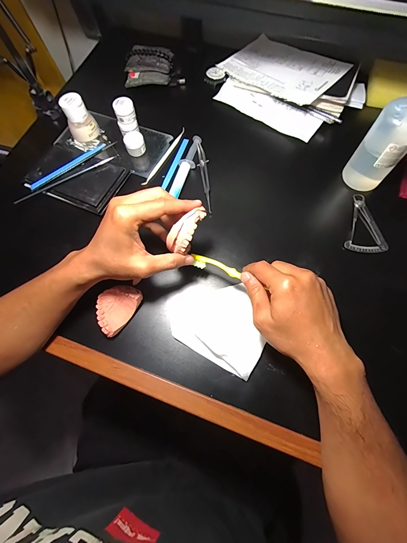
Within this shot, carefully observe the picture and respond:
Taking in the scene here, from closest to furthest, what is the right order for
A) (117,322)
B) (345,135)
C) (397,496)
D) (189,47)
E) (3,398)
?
(397,496) < (117,322) < (345,135) < (189,47) < (3,398)

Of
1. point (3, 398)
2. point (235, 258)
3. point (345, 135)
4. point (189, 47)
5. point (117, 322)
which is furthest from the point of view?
point (3, 398)

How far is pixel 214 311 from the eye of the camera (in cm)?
35.0

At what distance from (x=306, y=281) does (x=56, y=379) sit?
3.664 ft

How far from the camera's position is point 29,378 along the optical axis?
3.171ft

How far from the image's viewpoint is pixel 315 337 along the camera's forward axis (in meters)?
0.246

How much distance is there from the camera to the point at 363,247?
14.74 inches

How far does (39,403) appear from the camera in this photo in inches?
38.82

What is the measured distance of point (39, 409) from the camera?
3.235 feet

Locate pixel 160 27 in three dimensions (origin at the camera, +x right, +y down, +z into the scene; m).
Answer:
(-0.097, -0.542, 0.555)

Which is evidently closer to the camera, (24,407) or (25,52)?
(25,52)

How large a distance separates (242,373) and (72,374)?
987mm

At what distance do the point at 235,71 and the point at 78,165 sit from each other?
13.82 inches

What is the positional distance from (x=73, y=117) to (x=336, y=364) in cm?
52.9

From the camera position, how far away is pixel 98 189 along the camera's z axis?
402mm

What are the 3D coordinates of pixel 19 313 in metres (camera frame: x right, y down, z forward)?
(-0.209, 0.047, 0.284)

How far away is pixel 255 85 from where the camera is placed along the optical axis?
0.472m

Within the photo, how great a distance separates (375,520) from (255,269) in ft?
0.827

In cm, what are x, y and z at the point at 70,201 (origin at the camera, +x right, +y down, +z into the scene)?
(-21.8, -11.5, 41.0)

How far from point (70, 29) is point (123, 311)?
2.369 ft

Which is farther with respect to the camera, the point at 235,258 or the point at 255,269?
the point at 235,258

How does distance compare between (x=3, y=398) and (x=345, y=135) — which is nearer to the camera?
(x=345, y=135)

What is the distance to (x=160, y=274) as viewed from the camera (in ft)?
1.199
